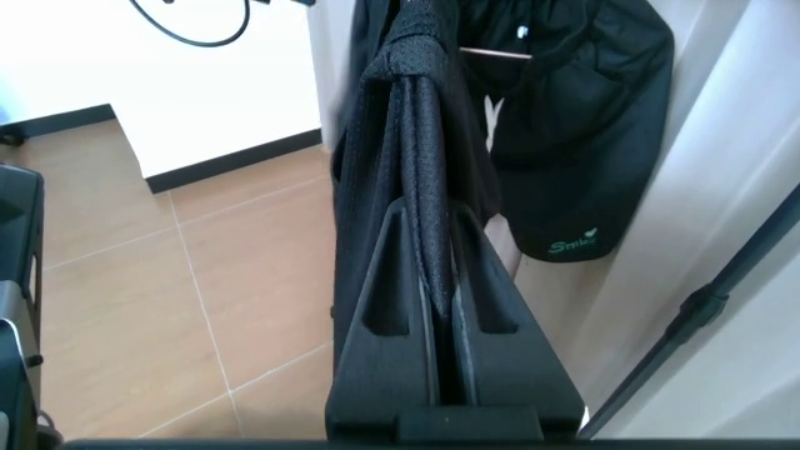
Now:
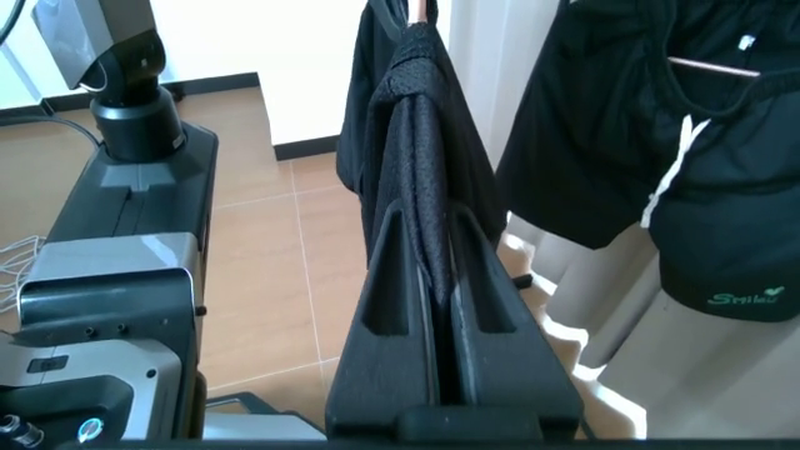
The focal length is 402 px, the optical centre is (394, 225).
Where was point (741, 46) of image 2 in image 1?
[519, 35]
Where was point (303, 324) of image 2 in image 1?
[205, 358]
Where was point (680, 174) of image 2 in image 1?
[496, 147]
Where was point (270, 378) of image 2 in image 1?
[176, 422]
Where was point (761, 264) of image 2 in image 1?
[576, 212]
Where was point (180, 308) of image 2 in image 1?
[4, 361]
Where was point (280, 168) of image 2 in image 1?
[158, 201]
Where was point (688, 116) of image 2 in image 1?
[487, 97]
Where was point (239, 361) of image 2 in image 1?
[137, 414]
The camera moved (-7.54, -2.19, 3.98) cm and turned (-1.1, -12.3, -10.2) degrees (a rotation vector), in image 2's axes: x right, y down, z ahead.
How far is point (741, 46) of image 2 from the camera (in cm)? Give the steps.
In image 1: (519, 35)
Lens distortion: too large to triangulate
Depth ≈ 47.9 cm
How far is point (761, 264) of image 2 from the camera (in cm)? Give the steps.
In image 1: (576, 212)
Lens distortion: too large to triangulate
Depth ≈ 55.8 cm
